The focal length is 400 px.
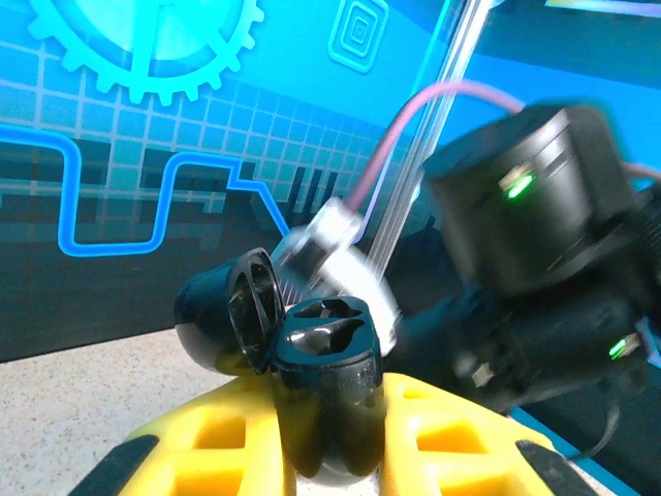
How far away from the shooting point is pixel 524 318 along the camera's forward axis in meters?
0.176

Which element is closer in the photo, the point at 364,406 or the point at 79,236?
the point at 364,406

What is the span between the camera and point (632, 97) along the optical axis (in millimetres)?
647

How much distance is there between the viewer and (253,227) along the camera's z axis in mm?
690

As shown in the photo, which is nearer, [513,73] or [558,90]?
[558,90]

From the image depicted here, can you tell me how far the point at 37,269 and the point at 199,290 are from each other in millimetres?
522

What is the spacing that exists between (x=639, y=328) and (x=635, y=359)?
13mm

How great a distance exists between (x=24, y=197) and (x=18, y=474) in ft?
0.925

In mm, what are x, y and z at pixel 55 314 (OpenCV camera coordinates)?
(-358, 87, 517)

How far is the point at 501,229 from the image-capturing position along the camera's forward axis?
6.04 inches

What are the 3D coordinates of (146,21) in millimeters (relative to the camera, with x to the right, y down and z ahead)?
(-206, -252, 444)

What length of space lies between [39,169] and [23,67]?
4.09 inches

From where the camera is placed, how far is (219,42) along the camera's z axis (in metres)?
0.511

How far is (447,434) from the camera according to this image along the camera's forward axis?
0.219 feet

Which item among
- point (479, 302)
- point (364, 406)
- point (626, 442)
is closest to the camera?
point (364, 406)

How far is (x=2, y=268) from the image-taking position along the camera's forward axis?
453 millimetres

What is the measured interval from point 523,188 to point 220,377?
1.798 feet

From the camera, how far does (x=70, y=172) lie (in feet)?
1.507

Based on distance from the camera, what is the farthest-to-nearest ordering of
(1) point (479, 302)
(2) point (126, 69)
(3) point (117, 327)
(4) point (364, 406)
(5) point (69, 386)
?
(3) point (117, 327), (5) point (69, 386), (2) point (126, 69), (1) point (479, 302), (4) point (364, 406)

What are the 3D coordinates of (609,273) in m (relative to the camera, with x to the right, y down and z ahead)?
(0.118, 0.011, 0.168)

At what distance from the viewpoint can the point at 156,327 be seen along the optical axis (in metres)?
0.640

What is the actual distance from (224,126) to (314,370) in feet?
1.836

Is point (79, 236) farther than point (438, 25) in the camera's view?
No
